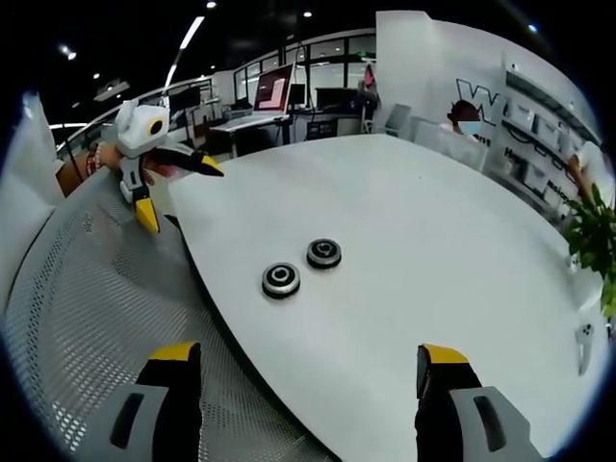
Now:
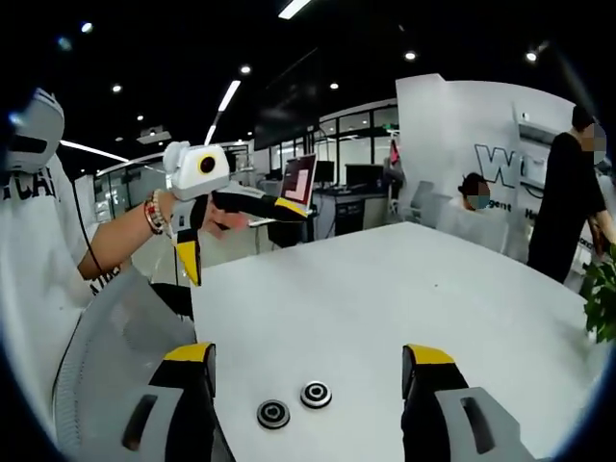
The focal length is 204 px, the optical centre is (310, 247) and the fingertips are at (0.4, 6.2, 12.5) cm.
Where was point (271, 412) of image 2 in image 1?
[279, 275]
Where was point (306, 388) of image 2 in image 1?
[313, 245]
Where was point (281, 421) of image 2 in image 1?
[291, 286]
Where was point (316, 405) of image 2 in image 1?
[326, 264]
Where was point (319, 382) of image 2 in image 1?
[326, 239]
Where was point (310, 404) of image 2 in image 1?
[319, 263]
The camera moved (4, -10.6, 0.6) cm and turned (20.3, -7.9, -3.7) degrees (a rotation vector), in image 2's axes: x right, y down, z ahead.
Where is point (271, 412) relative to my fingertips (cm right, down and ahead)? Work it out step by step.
Same point in image 1: (279, 275)
Lens distortion: too large to triangulate
Depth by eye ≈ 19.5 cm
Right of the camera ≈ -4.9 cm
Down from the camera ≈ 21.1 cm
Offset = (right, down, depth) - fingertips = (-4.9, 21.1, 19.5) - (0.4, 6.2, 12.5) = (-5.3, 14.9, 7.0) cm
Between the fingers? no
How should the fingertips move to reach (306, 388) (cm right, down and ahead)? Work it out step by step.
Same point in image 1: (313, 245)
Lens distortion: too large to triangulate
Depth by eye ≈ 23.4 cm
Right of the camera ≈ -0.5 cm
Down from the camera ≈ 19.5 cm
Offset = (right, down, depth) - fingertips = (-0.5, 19.5, 23.4) - (0.4, 6.2, 12.5) = (-0.9, 13.3, 10.9) cm
Between the fingers? no
